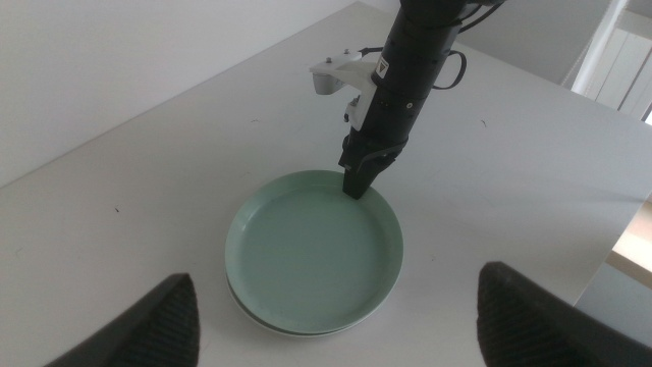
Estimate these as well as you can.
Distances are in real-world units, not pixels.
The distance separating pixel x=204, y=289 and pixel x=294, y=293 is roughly 98 mm.
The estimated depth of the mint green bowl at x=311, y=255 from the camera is 522 mm.
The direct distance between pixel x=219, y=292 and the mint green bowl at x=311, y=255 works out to 107 mm.
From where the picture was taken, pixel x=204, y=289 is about 497 mm away.
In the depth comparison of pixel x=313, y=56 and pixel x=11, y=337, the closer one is pixel x=11, y=337.
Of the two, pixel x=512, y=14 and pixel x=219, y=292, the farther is pixel x=512, y=14.
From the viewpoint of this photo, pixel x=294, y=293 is 489 mm away.
